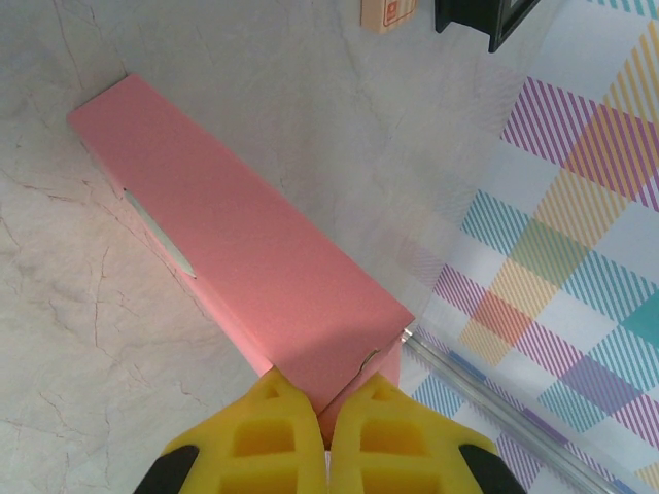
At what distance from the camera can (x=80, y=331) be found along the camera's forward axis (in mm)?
190

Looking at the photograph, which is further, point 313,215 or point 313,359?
point 313,215

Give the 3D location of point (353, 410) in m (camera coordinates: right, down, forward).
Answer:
(0.005, 0.029, 0.073)

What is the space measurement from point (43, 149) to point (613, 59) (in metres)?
0.522

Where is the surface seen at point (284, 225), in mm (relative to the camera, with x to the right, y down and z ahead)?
(-10, -6, 99)

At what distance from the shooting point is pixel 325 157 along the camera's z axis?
258 millimetres

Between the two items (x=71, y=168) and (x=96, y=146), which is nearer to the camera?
(x=96, y=146)

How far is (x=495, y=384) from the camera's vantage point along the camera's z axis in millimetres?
830

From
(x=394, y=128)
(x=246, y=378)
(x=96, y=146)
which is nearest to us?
(x=96, y=146)

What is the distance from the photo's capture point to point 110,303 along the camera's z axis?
19.4 centimetres

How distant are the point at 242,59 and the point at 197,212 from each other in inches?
3.90

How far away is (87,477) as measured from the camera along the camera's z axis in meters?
0.264

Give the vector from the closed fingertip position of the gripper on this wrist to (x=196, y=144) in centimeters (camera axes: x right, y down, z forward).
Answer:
(-3.7, -6.5, 2.2)

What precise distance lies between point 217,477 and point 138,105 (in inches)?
4.43

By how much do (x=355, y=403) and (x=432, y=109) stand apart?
0.998 ft

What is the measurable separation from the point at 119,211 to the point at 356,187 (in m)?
0.184

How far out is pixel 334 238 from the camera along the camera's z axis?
1.086 feet

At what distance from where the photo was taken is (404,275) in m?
0.555

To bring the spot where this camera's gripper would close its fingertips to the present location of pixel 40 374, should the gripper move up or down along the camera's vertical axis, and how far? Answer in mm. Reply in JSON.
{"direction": "down", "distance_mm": 24}

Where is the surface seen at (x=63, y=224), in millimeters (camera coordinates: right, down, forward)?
(-100, -9, 154)

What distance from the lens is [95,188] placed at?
6.11 inches

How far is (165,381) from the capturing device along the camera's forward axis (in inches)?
10.54

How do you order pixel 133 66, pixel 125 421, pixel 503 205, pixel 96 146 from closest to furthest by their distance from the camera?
pixel 96 146 < pixel 133 66 < pixel 125 421 < pixel 503 205

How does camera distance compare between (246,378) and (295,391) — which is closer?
(295,391)

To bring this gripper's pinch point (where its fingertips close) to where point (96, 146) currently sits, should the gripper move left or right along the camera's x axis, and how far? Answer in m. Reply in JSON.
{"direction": "left", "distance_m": 0.068}

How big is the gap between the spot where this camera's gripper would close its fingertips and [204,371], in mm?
231

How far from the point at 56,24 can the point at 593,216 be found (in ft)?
1.925
